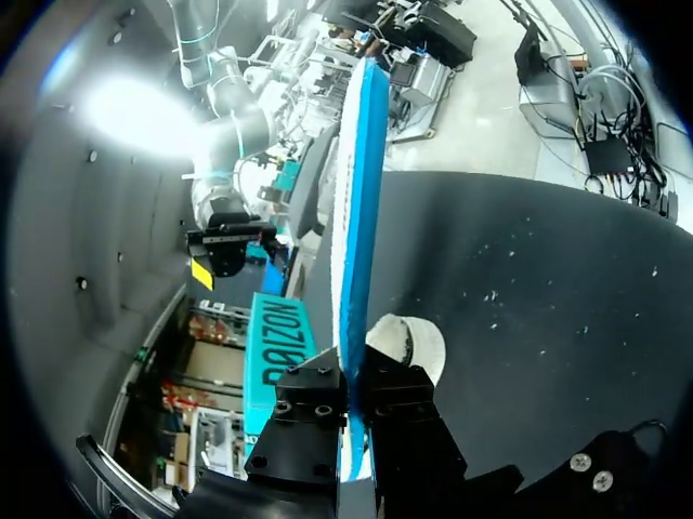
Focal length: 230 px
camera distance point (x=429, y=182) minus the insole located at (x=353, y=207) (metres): 0.21
